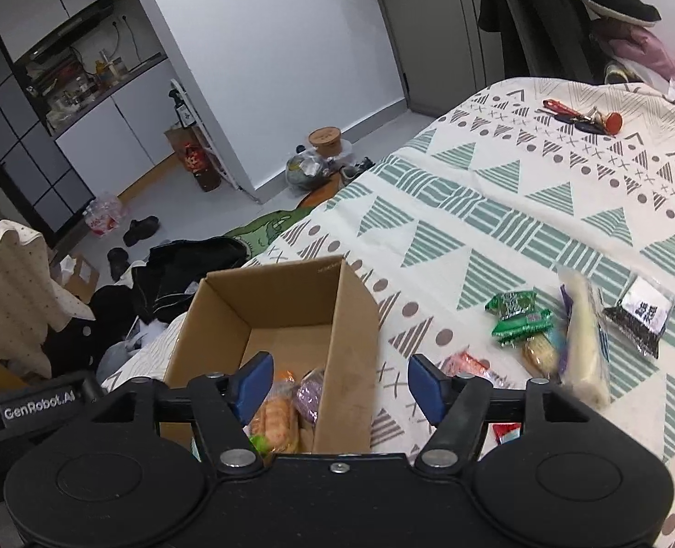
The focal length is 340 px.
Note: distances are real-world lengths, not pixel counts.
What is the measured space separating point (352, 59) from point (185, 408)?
157.4 cm

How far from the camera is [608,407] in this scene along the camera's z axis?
19.3 cm

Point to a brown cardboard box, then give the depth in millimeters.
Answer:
[353, 323], 258 millimeters

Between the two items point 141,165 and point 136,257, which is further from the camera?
point 141,165

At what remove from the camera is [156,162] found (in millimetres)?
2094

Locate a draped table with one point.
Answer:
[3,295]

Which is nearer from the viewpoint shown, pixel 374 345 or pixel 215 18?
pixel 374 345

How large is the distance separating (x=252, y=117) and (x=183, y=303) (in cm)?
78.3

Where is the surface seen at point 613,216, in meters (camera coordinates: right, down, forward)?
(0.322, -0.067, 0.301)

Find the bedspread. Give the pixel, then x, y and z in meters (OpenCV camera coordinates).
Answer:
[537, 194], at (0.249, -0.099, 0.368)

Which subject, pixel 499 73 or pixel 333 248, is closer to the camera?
pixel 333 248

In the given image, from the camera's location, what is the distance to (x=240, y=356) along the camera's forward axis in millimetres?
356

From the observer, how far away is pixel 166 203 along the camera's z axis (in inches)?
69.87

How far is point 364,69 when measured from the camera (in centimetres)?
136.6

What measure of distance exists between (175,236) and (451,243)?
1.439 meters

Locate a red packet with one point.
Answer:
[468,367]

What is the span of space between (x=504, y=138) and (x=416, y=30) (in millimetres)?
1144

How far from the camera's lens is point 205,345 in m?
0.310

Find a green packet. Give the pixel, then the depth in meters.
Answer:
[519, 321], 0.257 meters

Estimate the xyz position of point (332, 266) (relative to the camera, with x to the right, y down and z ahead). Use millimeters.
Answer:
(-4, -6, 278)

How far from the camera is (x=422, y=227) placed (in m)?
0.402

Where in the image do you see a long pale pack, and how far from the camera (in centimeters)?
[583,341], 19.5 centimeters

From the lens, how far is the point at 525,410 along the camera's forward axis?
0.070 meters
